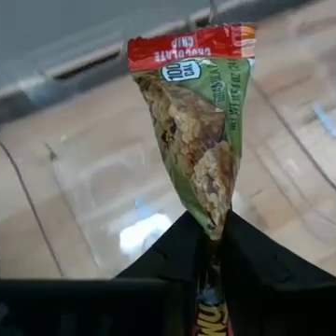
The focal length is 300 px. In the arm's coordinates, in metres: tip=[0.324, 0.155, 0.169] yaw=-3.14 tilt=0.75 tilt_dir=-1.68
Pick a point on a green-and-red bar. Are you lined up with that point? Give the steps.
Green-and-red bar: pixel (199, 131)
Spot straight below the gripper: (210, 224)
Error right in the picture ≈ -0.008 m
Error up in the picture ≈ 0.021 m
Picture right, in the arm's axes = (cos(yaw), sin(yaw)) = (cos(-3.14), sin(-3.14)) = (-1.000, -0.002)
Picture up, in the arm's axes = (-sin(yaw), cos(yaw)) = (0.002, -1.000)
Move = error right · picture right + error up · picture up = -0.008 · (-1.000, -0.002) + 0.021 · (0.002, -1.000) = (0.008, -0.021) m
New position = tip + move = (0.324, 0.155) + (0.008, -0.021) = (0.332, 0.134) m
Length of the move = √(0.008² + (-0.021)²) = 0.022 m
Lined up (within 0.02 m)? 0.022 ≥ 0.02, so no
